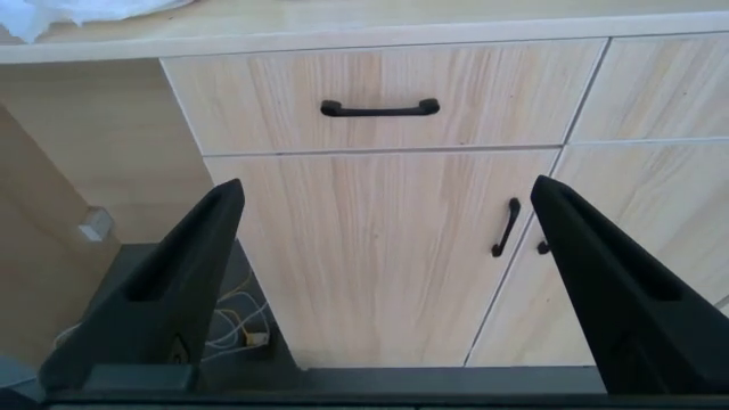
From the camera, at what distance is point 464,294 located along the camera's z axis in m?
0.851

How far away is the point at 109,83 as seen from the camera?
3.113 feet

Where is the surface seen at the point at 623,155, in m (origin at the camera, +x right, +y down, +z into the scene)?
(0.369, -0.072, 0.518)

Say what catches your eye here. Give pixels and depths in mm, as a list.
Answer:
- drawer (285, 103): 421 mm

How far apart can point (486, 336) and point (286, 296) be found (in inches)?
20.73

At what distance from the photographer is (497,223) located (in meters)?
0.630

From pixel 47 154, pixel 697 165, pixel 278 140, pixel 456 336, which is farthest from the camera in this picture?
pixel 47 154

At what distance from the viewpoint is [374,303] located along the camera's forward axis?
2.858 feet

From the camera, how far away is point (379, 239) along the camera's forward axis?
654 millimetres

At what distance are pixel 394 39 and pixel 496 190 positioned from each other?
294 millimetres

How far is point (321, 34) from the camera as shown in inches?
14.40

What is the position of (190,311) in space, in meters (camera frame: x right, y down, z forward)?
(-0.038, 0.024, 0.083)

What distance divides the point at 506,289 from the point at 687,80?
490 millimetres

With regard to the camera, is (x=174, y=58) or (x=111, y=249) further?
(x=111, y=249)

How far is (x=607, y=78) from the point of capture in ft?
1.361

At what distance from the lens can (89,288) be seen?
1293 millimetres

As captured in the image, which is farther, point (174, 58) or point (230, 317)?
point (230, 317)

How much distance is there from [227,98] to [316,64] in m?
0.109
